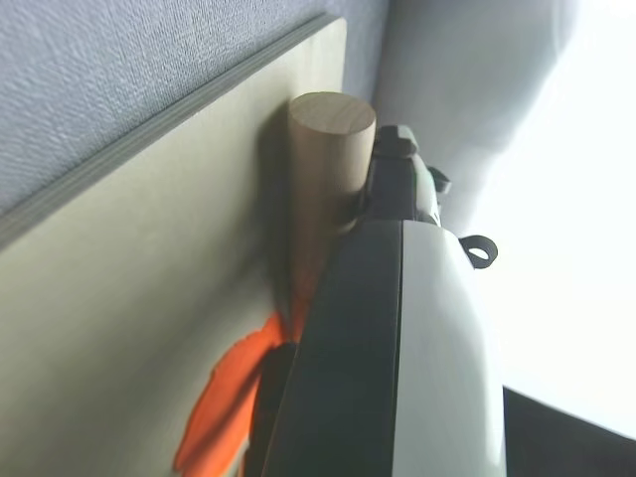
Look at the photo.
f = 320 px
Is it the point at 615,120 or the point at 572,329 that's farther from the camera?
Answer:
The point at 572,329
Does the point at 336,379 appear closer to the camera than the point at 359,39 in this picture?
Answer:
Yes
What distance is the point at 270,146 from the camera at? Report lengths in centimetres.
Answer:
10.1 cm
Tell which is farther away: the point at 175,158 or the point at 387,187.
Answer:
The point at 387,187
Kindly provide the distance between the point at 572,329 and the point at 359,39. Report lengths in centimetres.
Answer:
36.6 cm
Next, the distance between the point at 270,146 and the point at 615,120. Report lengths in centimetres.
Answer:
22.3 cm
